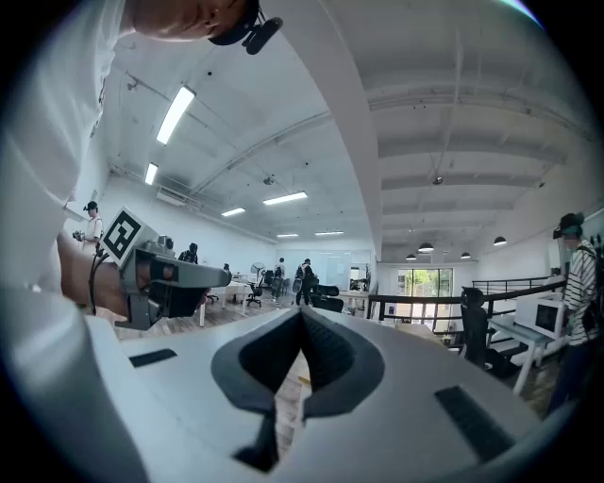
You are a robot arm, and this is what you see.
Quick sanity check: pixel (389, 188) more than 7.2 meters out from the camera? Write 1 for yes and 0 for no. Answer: 0
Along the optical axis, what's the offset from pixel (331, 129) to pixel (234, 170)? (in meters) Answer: about 1.25 meters
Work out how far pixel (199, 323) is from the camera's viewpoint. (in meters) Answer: about 2.12 meters
